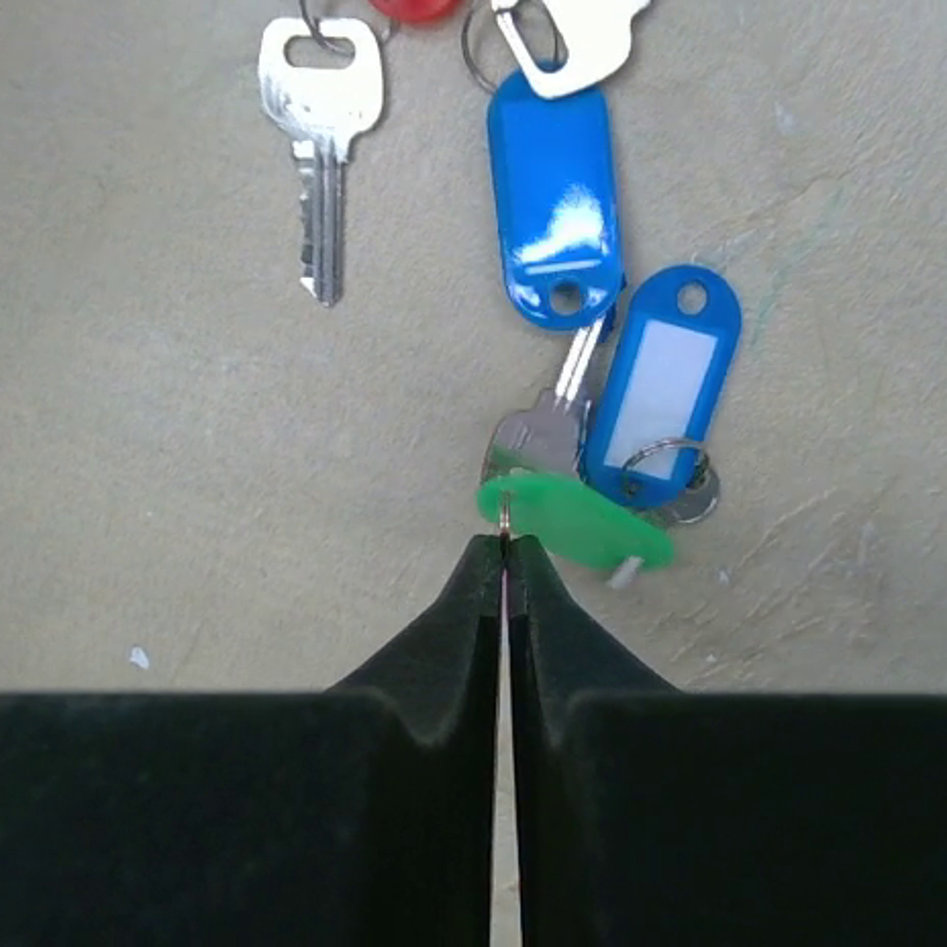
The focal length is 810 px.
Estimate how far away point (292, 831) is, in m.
0.03
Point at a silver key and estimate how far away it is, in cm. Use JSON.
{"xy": [323, 109], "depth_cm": 15.4}
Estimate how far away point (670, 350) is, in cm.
15.6
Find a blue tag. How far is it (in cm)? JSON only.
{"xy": [550, 145], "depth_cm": 14.5}
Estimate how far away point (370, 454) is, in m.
0.17
